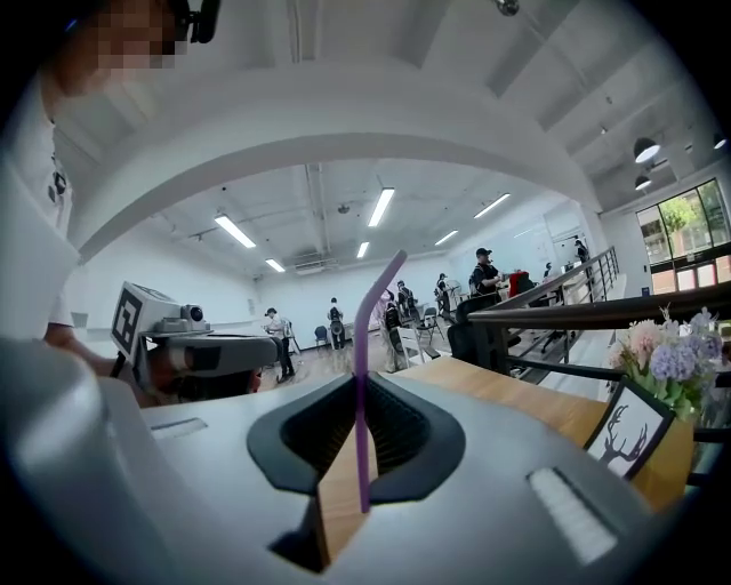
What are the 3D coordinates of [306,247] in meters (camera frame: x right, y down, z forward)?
(-1.891, -1.388, 5.301)

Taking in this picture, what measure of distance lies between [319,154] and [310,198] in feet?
8.260

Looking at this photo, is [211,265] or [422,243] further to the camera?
[422,243]

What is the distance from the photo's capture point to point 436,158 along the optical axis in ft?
3.615

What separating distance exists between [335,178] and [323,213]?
3.372ft

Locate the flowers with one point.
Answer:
[673,350]

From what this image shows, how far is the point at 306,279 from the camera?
593.0 cm

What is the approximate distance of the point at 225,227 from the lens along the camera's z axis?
224.2 centimetres

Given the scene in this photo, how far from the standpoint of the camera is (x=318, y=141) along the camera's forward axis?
803 mm

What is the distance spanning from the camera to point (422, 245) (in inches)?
243.13

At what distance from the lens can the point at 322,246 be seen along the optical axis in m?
5.433

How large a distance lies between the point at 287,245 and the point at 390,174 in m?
3.413

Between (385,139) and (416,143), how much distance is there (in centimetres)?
23.1

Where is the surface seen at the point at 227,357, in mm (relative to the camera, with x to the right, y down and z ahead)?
(-117, 57, 118)

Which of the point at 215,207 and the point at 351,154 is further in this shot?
the point at 215,207

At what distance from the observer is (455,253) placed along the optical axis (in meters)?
6.249

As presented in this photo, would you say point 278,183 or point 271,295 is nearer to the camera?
point 278,183

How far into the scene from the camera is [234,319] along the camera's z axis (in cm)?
427.3
